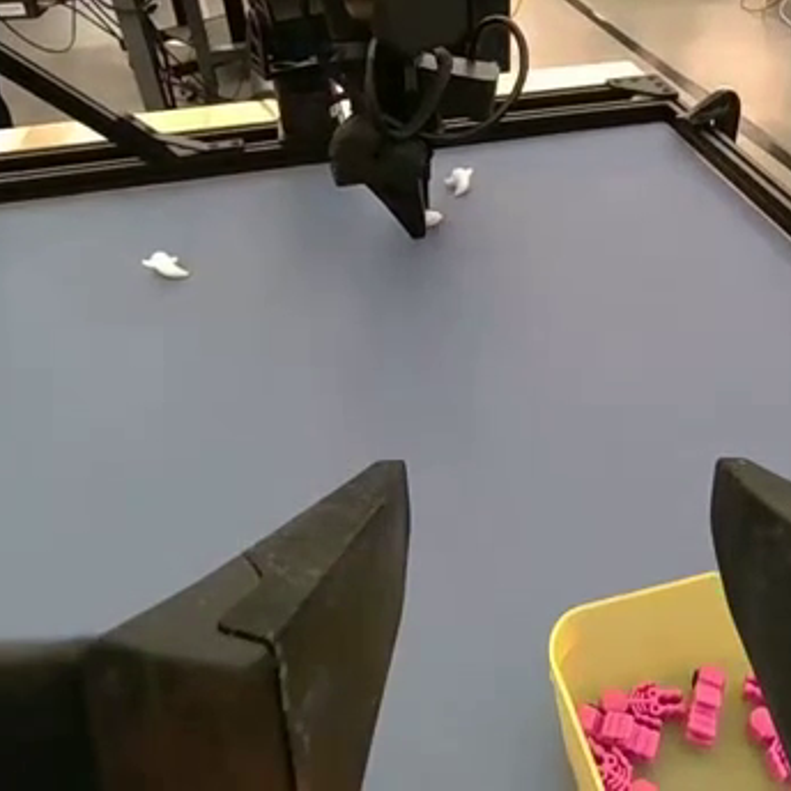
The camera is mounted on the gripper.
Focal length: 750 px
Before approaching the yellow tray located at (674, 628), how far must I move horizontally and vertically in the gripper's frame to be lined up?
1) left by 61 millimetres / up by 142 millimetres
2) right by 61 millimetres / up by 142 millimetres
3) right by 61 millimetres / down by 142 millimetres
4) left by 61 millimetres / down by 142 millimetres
3) right by 61 millimetres / down by 142 millimetres
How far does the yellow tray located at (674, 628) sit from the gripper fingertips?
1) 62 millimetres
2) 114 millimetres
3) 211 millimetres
3) 211 millimetres
